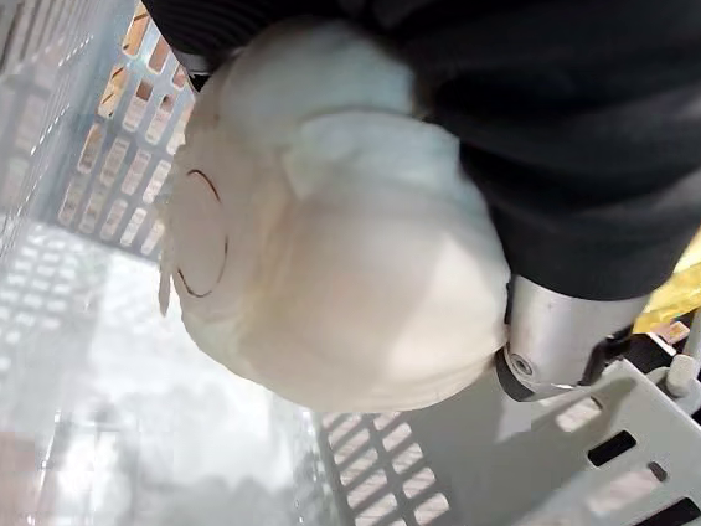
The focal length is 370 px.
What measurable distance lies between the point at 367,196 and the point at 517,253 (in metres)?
0.03

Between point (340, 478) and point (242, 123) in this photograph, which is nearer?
point (242, 123)

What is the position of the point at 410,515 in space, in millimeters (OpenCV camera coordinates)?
(34, 146, 217)

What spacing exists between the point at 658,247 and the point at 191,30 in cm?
9.2

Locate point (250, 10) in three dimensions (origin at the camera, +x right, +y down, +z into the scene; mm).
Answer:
(-18, -45, 66)

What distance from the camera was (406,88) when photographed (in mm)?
66

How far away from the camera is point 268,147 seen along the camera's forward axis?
0.07 metres

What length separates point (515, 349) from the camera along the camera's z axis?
0.08m

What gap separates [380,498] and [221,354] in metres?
0.20

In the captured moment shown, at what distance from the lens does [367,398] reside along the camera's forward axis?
0.276ft

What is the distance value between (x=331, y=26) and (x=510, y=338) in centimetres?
7.1

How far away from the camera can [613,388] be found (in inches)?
6.31

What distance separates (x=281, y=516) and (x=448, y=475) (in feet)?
0.40

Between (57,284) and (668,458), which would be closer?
(668,458)

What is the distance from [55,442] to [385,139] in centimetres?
25.0

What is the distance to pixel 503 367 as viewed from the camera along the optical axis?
87 millimetres

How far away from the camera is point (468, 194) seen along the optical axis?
0.238ft

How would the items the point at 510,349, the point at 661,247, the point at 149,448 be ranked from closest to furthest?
the point at 661,247
the point at 510,349
the point at 149,448

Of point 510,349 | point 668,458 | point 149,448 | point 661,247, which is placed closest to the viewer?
point 661,247

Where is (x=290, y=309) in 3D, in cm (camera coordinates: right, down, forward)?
(-1.2, 1.0, 7.7)

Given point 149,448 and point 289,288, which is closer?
point 289,288

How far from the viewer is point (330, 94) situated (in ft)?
0.21

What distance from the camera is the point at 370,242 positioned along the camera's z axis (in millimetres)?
66
